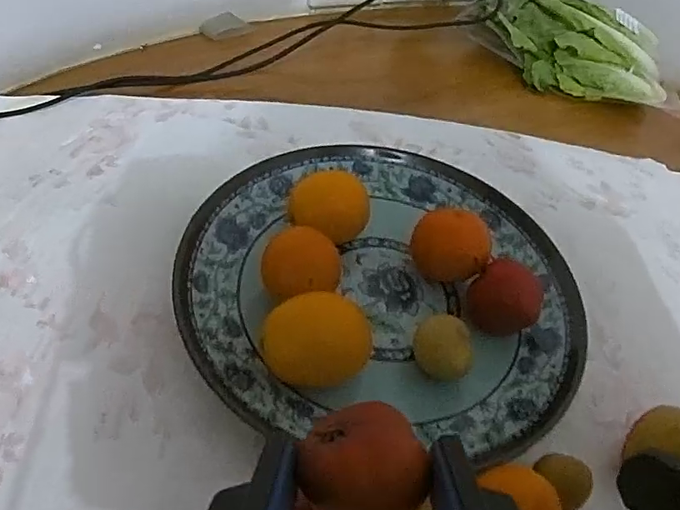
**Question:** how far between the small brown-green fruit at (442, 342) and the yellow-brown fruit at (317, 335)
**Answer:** 48 millimetres

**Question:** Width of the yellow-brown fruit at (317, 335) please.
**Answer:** 37 millimetres

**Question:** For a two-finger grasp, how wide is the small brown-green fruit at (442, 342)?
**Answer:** 22 millimetres

